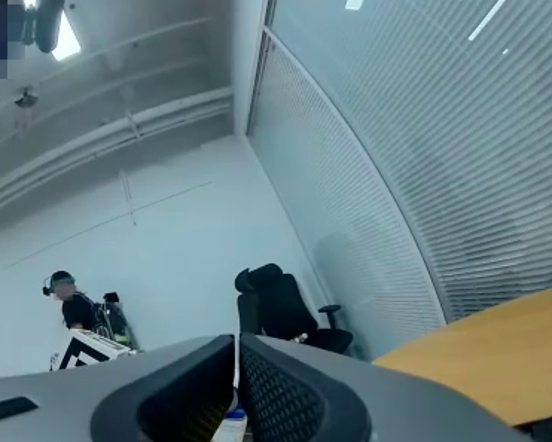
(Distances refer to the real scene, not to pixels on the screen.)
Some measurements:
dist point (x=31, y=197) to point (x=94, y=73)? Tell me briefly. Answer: About 158 cm, straight-line.
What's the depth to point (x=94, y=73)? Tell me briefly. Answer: 156 cm or so.
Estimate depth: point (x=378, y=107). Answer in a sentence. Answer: It's 80 cm away.
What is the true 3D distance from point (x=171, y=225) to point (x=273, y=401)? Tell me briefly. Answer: About 211 cm.
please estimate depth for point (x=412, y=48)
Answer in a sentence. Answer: It's roughly 57 cm from the lens.
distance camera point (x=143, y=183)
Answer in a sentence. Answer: The depth is 202 cm.
